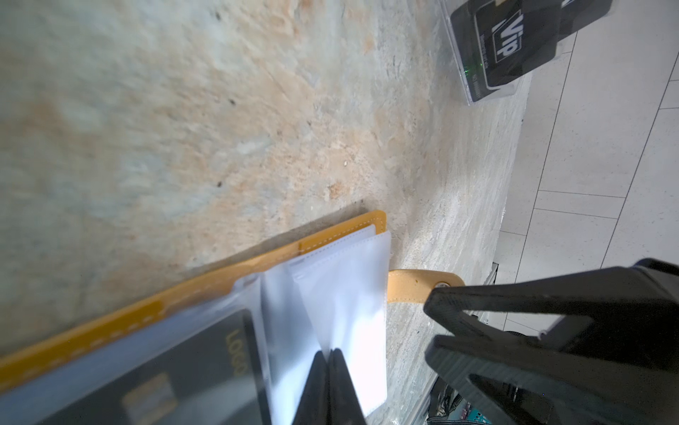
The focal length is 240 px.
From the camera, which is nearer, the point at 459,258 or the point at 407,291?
the point at 407,291

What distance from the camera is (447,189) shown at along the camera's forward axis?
0.21 metres

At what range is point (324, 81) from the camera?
8.2 cm

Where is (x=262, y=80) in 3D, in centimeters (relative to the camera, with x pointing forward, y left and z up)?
(6.6, 1.9, 3.7)

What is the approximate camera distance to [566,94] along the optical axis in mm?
442

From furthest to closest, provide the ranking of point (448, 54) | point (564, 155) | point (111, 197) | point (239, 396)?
point (564, 155) → point (448, 54) → point (239, 396) → point (111, 197)

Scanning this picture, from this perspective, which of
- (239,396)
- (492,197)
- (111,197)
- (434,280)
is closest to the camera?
(111,197)

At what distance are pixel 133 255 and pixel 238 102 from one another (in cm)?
4.2

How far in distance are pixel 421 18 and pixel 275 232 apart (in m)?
0.13

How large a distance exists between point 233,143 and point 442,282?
0.12 m

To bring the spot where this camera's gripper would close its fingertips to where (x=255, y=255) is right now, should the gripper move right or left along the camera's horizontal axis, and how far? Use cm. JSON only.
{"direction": "left", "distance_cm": 2.4}

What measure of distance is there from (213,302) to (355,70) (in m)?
0.09

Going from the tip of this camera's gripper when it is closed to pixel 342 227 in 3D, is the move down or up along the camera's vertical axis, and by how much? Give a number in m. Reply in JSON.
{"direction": "up", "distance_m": 0.049}

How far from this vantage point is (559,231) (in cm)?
49.8

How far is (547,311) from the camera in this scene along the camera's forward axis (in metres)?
0.09

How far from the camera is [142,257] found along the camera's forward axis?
5.4cm

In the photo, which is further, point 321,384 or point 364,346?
point 364,346

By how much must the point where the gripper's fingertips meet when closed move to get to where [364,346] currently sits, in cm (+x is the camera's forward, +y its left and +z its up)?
(3.5, -1.9, -1.3)

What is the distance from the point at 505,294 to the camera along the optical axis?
96 mm

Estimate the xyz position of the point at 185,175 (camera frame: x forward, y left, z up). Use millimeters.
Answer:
(57, 35, 11)

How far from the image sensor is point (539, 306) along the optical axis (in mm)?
93

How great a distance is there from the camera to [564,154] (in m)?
0.46

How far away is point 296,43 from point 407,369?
24.4 cm

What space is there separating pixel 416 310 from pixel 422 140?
13.3 centimetres

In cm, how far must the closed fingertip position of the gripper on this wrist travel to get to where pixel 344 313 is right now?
2.0

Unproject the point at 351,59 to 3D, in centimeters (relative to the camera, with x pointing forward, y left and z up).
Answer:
(9.0, -0.8, 5.8)

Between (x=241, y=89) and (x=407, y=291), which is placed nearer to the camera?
(x=241, y=89)
